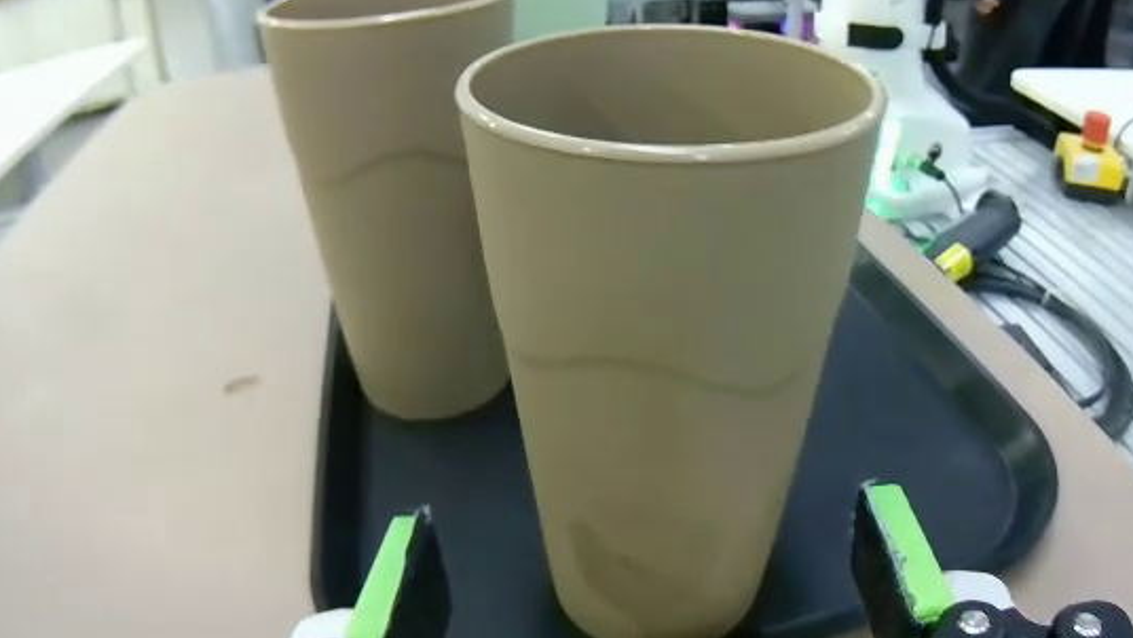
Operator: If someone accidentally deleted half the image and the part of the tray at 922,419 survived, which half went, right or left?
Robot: left
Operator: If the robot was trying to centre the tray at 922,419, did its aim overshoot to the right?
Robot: no
